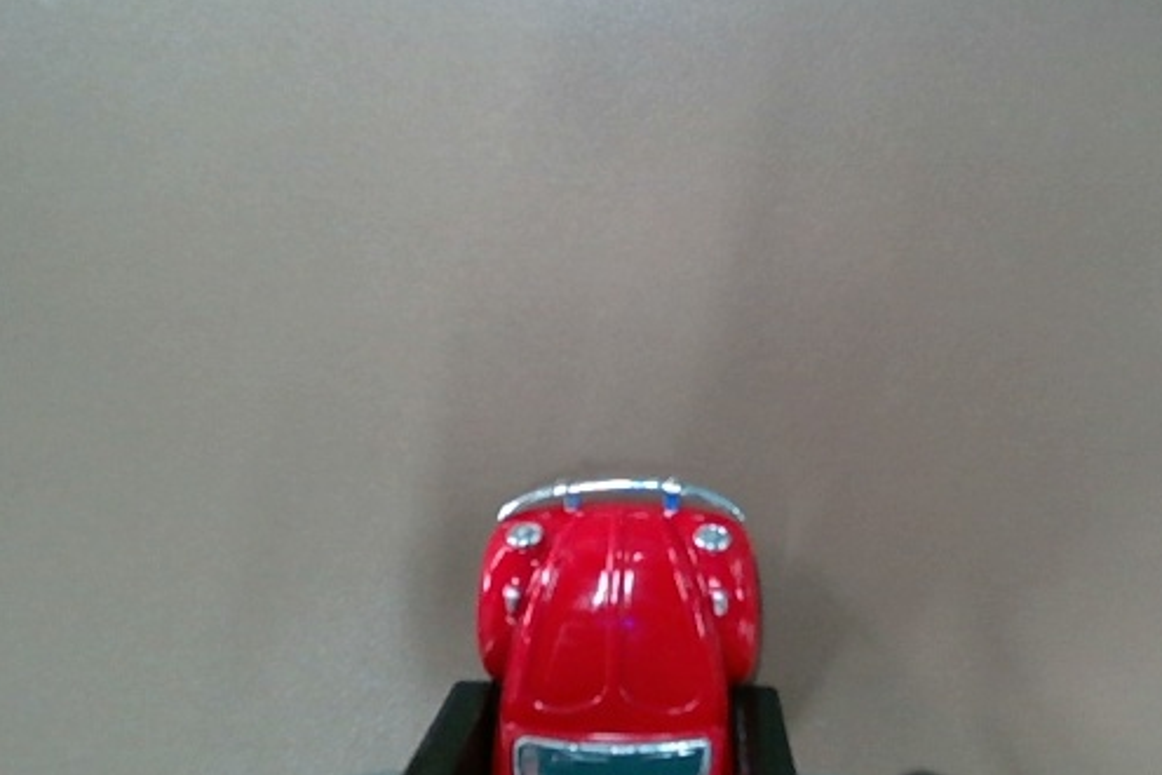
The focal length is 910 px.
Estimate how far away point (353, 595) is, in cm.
16.6
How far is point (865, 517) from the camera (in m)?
0.167
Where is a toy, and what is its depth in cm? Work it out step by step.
Location: (616, 710)
Opposite edges: (496, 722), (733, 722)
Span in the image = 733 - 496 = 237 px
True span ≈ 3.5 cm
Depth = focal length * true span / span in the image = 910 * 3.5 / 237 = 13.4 cm
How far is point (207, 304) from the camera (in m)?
0.166
